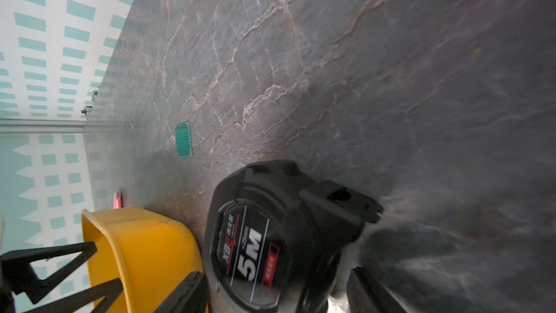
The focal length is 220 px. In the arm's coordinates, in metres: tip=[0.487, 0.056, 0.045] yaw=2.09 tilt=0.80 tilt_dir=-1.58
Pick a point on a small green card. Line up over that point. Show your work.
Small green card: pixel (183, 139)
Where the gripper would land: (278, 288)
Offset right in the picture ≈ -0.151 m
Offset up in the picture ≈ 0.062 m
Picture right, in the arm's axes = (cos(yaw), sin(yaw)) = (cos(2.09), sin(2.09)) = (-0.496, 0.868)
Picture up, in the arm's axes = (-sin(yaw), cos(yaw)) = (-0.868, -0.496)
Move = offset right × picture right + offset up × picture up = -0.151 × (-0.496, 0.868) + 0.062 × (-0.868, -0.496) = (0.021, -0.162) m
New position = tip + move = (0.487, 0.056) + (0.021, -0.162) = (0.508, -0.106) m
Length of the move = √(0.021² + (-0.162)²) = 0.163 m
Lined up to begin with (within 0.02 m)? 0.163 ≥ 0.02, so no
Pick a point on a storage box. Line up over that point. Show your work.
Storage box: pixel (147, 245)
Where the gripper would land: (278, 288)
Offset right in the picture ≈ -0.139 m
Offset up in the picture ≈ -0.021 m, after correcting for the viewing angle (in raw pixels, the point is above the landing spot)
Picture right, in the arm's axes = (cos(yaw), sin(yaw)) = (cos(2.09), sin(2.09)) = (-0.496, 0.868)
Picture up, in the arm's axes = (-sin(yaw), cos(yaw)) = (-0.868, -0.496)
Move = offset right × picture right + offset up × picture up = -0.139 × (-0.496, 0.868) + (-0.021) × (-0.868, -0.496) = (0.087, -0.110) m
New position = tip + move = (0.487, 0.056) + (0.087, -0.110) = (0.574, -0.054) m
Length of the move = √(0.087² + (-0.110)²) = 0.140 m
Lined up to begin with (within 0.02 m)? 0.140 ≥ 0.02, so no
